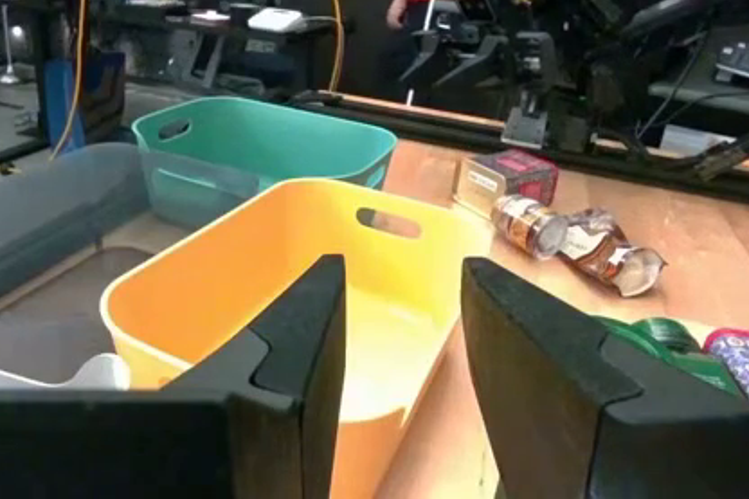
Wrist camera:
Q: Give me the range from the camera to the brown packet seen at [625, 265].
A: 45.3 centimeters
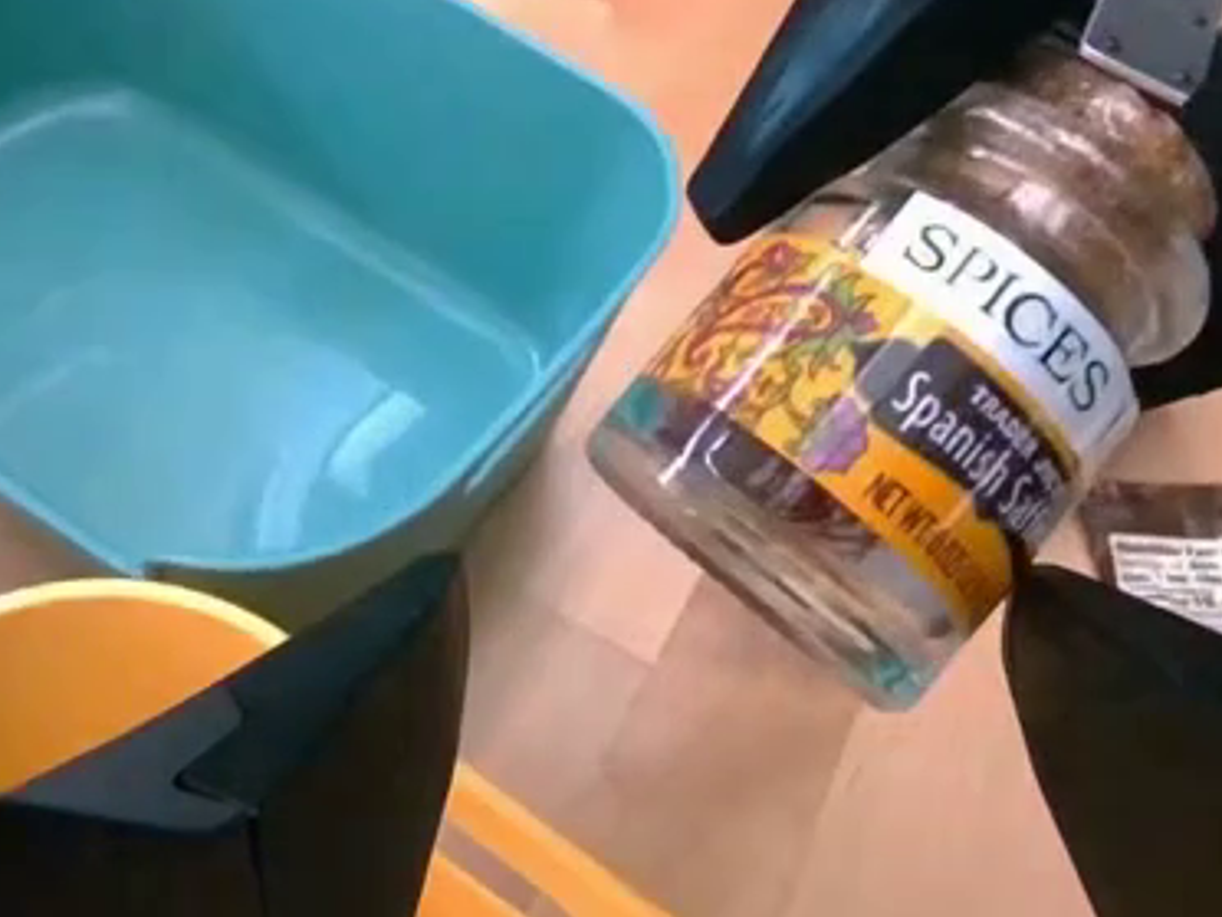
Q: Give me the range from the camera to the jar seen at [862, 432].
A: 9.0 centimeters
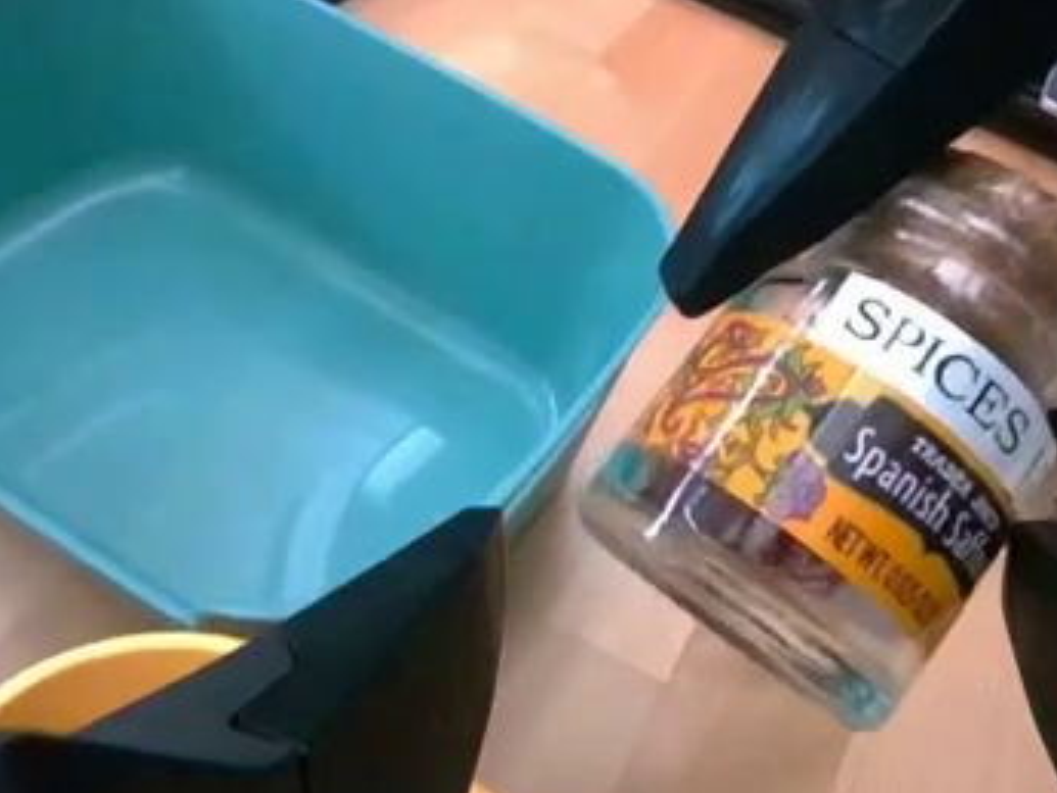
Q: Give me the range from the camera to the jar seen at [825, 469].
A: 9.6 centimeters
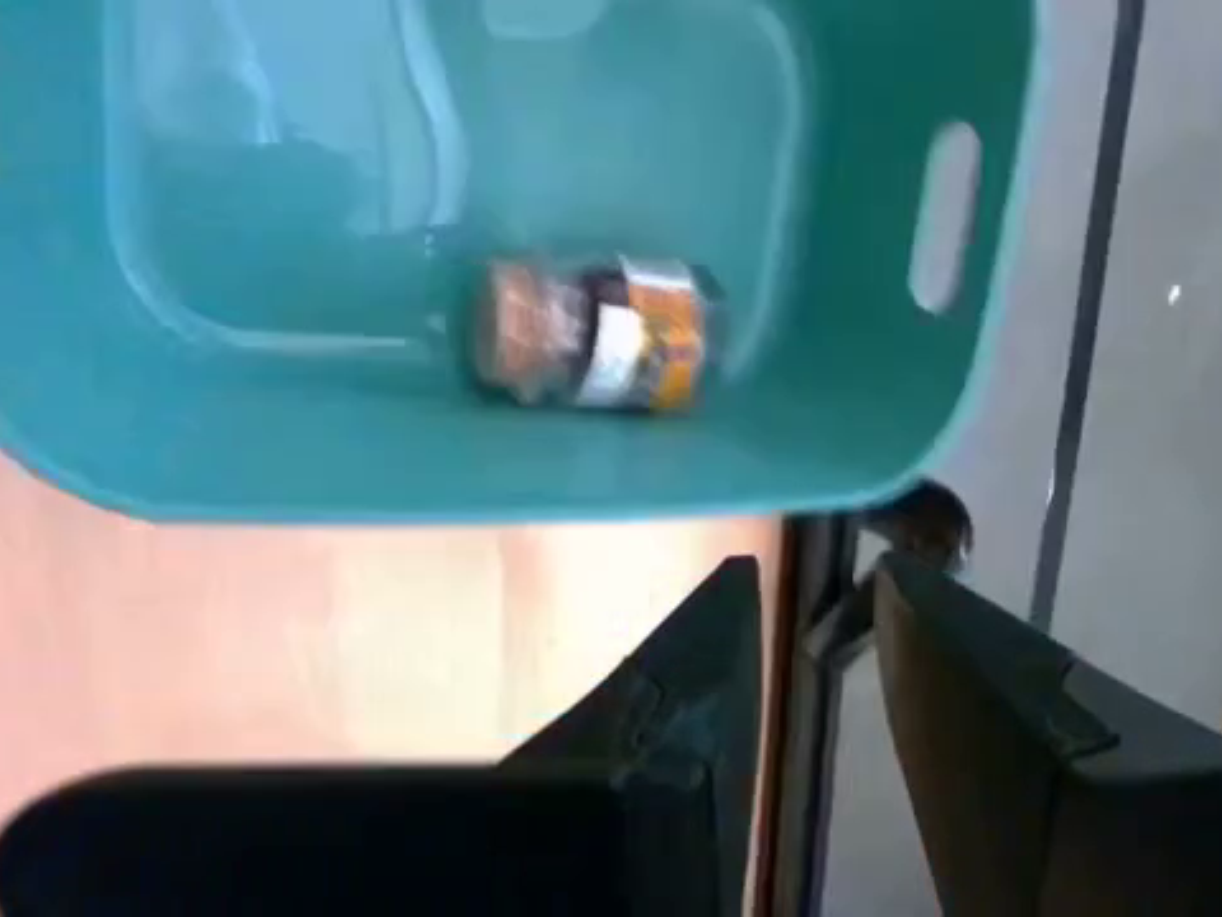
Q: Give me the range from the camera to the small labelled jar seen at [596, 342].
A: 20.2 centimeters
